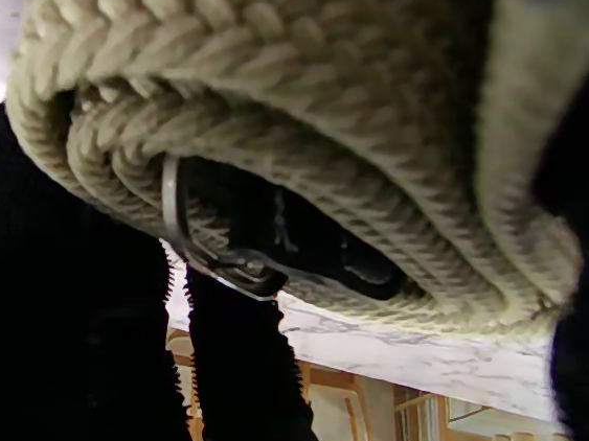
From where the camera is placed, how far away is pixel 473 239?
0.08m

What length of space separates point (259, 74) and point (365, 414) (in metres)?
0.90

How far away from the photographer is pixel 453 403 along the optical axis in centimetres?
104.7

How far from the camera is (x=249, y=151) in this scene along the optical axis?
6.5 centimetres

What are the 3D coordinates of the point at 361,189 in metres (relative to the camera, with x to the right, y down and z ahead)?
(0.007, -0.004, 0.070)

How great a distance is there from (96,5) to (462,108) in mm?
43

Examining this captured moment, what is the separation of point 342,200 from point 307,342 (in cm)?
40.5

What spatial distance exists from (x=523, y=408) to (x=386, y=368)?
0.18 meters

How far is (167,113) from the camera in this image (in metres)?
0.06

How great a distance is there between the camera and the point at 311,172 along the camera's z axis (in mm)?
67

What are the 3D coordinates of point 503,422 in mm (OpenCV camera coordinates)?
(343, 347, 1134)

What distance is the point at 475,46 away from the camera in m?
0.07

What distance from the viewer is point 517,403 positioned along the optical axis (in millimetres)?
611

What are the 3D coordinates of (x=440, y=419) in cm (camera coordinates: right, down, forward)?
(21.8, 31.4, 101.7)

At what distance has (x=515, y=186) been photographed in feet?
0.23

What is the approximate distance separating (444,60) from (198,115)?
0.091 feet

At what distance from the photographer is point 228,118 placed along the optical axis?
64mm

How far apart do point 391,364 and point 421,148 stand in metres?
0.45
